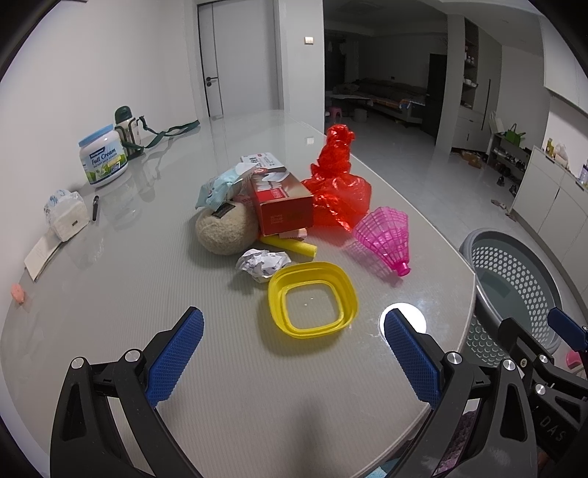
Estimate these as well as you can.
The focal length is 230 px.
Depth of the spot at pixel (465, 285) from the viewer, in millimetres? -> Around 203 millimetres.
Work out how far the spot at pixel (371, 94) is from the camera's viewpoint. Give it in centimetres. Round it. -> That's 457 centimetres.
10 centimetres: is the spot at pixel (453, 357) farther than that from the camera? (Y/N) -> N
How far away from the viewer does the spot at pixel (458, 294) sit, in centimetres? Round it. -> 20 centimetres, roughly.
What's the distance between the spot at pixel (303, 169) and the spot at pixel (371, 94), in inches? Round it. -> Straight line: 233 inches.
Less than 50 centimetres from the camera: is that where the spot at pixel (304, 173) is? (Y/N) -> Y
